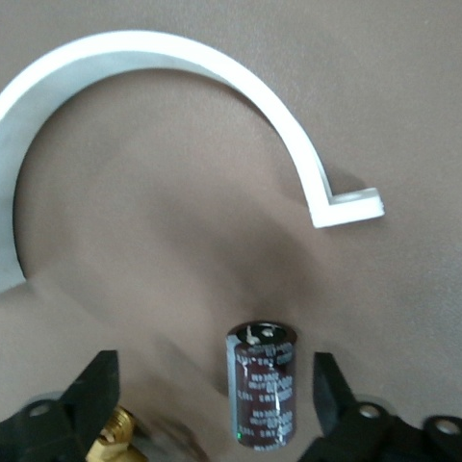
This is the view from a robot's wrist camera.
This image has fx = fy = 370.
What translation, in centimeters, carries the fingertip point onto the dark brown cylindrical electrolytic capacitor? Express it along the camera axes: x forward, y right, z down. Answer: (-1.3, 1.9, -1.7)
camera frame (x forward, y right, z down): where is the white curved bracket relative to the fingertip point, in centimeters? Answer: (-1.9, -4.7, -13.2)
